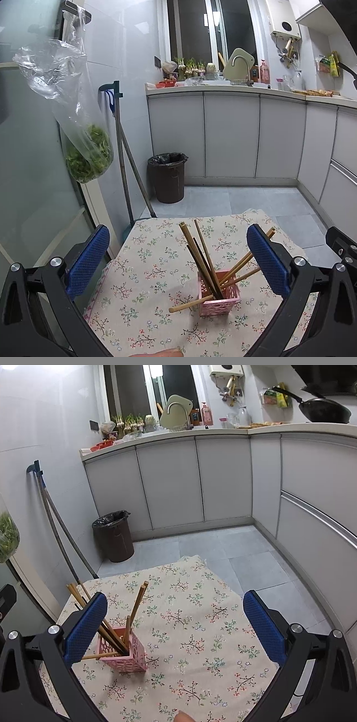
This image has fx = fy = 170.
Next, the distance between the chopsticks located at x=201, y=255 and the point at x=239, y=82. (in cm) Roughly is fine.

Around 154cm.

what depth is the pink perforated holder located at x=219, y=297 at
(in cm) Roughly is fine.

Around 28cm.

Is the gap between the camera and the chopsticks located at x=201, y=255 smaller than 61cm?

Yes.

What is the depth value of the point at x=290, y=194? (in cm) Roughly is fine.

Around 114cm.

